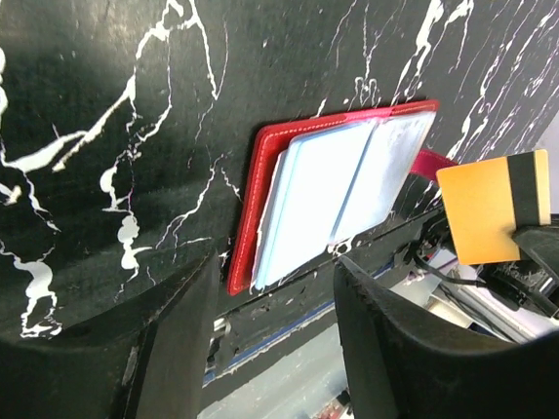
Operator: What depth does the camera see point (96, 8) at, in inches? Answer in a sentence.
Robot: It's 3.8 in away.
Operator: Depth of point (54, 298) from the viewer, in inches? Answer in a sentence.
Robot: Its depth is about 5.6 in.
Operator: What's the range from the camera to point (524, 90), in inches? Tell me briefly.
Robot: 15.7 in or so.
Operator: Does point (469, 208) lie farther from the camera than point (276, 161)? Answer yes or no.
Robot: yes
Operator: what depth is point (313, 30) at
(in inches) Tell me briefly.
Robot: Depth: 5.9 in.
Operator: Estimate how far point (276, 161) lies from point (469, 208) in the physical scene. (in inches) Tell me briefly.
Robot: 5.0 in
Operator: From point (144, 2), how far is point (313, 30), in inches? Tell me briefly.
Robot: 2.8 in or so.
